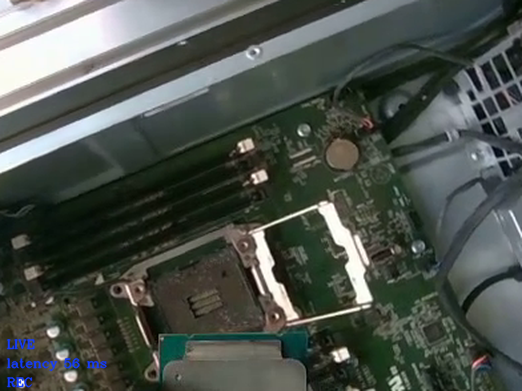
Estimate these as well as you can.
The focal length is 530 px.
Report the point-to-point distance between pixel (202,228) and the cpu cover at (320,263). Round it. About 0.08 m apart.
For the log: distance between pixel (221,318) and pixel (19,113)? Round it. They're about 0.19 m apart.
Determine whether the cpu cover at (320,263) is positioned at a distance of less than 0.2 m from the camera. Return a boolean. false
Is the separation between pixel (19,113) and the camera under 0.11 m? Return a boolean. false
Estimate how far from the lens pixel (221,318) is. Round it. Roughly 0.32 m from the viewpoint.
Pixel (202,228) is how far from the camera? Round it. 0.33 m from the camera.
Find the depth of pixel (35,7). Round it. Around 0.35 m.
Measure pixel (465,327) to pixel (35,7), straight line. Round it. That's roughly 0.35 m.
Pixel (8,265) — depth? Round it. About 0.31 m.
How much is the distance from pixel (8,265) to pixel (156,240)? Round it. Just about 0.09 m.
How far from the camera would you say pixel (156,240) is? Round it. That's 0.32 m.
